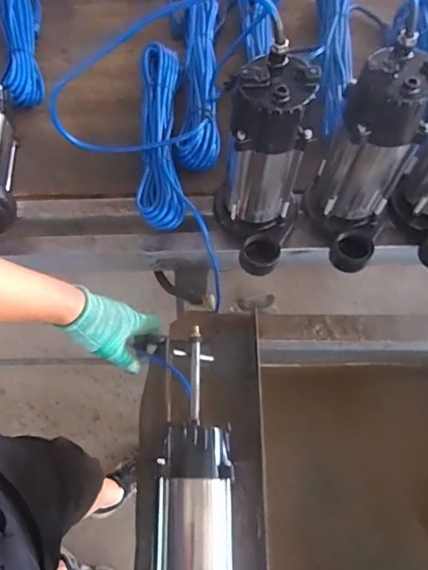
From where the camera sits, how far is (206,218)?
2.401 feet

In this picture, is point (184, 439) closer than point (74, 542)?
Yes

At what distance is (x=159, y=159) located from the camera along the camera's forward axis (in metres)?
0.72

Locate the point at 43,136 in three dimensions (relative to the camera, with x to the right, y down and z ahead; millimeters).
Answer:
(-301, -258, 808)

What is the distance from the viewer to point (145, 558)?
0.48 metres

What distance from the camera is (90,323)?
0.51 meters

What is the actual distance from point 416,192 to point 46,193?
21.99 inches

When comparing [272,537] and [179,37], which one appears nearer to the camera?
[272,537]

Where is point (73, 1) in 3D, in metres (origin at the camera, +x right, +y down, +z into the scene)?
(-0.273, -0.538, 0.917)

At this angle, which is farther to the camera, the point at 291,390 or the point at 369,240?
the point at 291,390

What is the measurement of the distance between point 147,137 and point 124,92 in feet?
0.50

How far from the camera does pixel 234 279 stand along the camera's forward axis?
64.73 inches

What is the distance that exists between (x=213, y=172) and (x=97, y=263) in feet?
0.78

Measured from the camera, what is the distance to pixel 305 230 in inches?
28.42

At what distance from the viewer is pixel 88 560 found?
3.814 ft

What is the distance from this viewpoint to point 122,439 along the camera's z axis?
4.231ft

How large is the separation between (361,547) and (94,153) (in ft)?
2.47

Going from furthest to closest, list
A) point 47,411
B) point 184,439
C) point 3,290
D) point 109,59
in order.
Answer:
point 47,411, point 109,59, point 184,439, point 3,290

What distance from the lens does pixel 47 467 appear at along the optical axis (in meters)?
0.54

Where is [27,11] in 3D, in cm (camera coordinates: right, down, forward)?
(-33.8, -48.8, 85.1)

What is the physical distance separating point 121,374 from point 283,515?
75.3cm

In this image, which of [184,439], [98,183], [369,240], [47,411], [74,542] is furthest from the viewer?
[47,411]

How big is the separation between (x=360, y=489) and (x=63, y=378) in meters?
0.94
